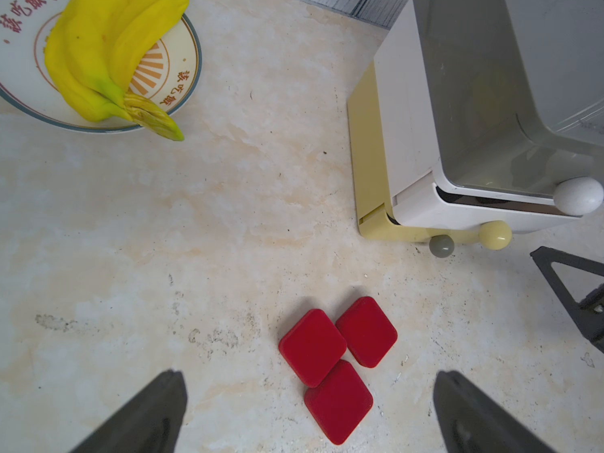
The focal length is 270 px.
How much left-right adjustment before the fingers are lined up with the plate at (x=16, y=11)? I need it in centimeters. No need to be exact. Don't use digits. Left twenty-nine centimetres.
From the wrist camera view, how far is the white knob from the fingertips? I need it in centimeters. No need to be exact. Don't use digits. Twenty-five centimetres.
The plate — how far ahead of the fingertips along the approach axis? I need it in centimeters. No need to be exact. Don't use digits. Twenty-seven centimetres.
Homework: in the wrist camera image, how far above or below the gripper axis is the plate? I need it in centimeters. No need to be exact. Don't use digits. Up fourteen centimetres.
